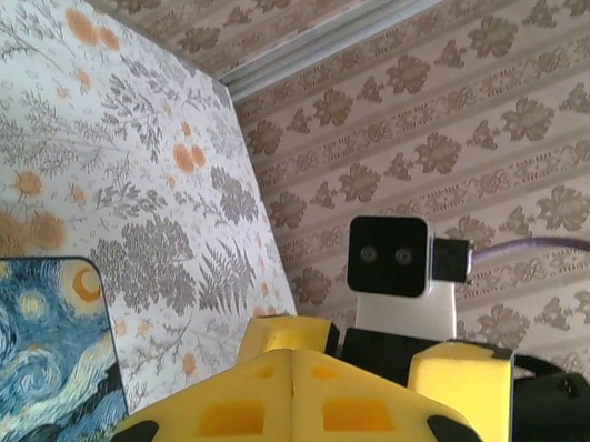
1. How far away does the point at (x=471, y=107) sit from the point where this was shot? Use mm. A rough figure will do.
approx. 679 millimeters
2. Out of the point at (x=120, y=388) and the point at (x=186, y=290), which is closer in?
the point at (x=120, y=388)
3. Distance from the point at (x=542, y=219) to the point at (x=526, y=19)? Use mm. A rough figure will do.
approx. 305 millimeters
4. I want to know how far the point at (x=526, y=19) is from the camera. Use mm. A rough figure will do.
approx. 654 millimeters
